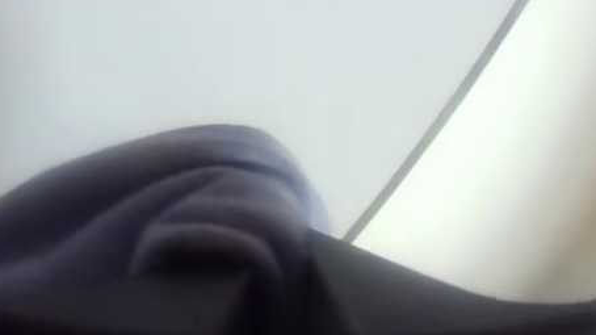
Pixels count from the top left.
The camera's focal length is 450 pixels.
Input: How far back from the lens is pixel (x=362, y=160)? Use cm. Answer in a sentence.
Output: From the viewpoint of this photo, pixel (x=362, y=160) is 54.5 centimetres away.
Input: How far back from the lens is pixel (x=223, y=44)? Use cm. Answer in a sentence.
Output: From the viewpoint of this photo, pixel (x=223, y=44) is 38.3 centimetres away.
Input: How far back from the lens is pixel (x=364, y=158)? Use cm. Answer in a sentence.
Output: From the viewpoint of this photo, pixel (x=364, y=158) is 54.3 centimetres away.
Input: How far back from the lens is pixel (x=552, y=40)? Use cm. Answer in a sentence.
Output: From the viewpoint of this photo, pixel (x=552, y=40) is 59.3 centimetres away.
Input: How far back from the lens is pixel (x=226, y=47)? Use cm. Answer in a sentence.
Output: From the viewpoint of this photo, pixel (x=226, y=47) is 38.6 centimetres away.
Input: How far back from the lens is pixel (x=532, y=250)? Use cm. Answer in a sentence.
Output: From the viewpoint of this photo, pixel (x=532, y=250) is 98.7 centimetres away.
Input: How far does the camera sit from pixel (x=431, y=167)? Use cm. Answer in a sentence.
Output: From where the picture was taken, pixel (x=431, y=167) is about 61.4 centimetres away.
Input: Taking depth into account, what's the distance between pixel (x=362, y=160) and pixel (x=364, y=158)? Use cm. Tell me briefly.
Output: Straight-line distance, pixel (x=362, y=160) to pixel (x=364, y=158): 0.4 centimetres.
